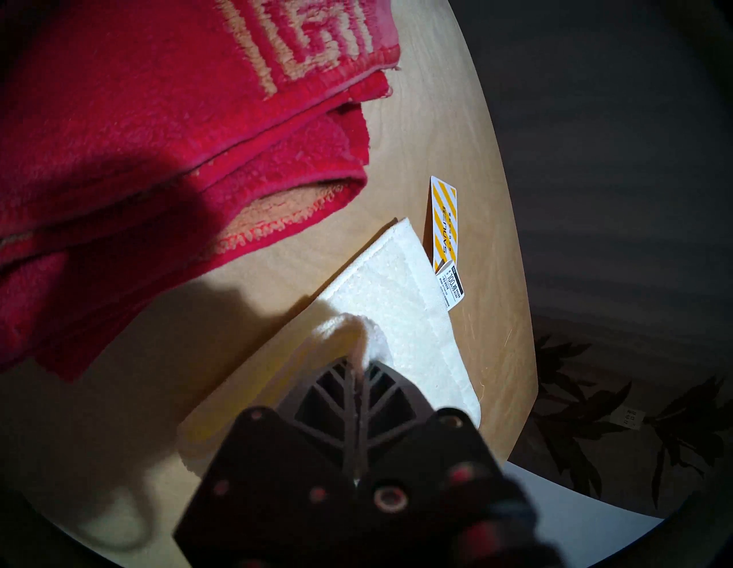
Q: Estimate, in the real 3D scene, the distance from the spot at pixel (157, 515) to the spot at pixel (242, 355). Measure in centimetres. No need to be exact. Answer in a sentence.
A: Measured point to point, the spot at pixel (157, 515) and the spot at pixel (242, 355) are 10cm apart.
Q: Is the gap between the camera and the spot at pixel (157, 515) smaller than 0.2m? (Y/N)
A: Y
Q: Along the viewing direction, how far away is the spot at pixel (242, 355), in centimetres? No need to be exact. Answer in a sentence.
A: The camera sees the spot at pixel (242, 355) at a depth of 13cm.
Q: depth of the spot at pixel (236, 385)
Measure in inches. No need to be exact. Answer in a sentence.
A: Seen from the camera, the spot at pixel (236, 385) lies at a depth of 5in.
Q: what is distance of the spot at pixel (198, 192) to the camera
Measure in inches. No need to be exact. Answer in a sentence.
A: Relative to the camera, the spot at pixel (198, 192) sits at a depth of 3in.
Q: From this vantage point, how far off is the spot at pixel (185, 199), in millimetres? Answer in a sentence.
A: The estimated depth of the spot at pixel (185, 199) from the camera is 70mm.
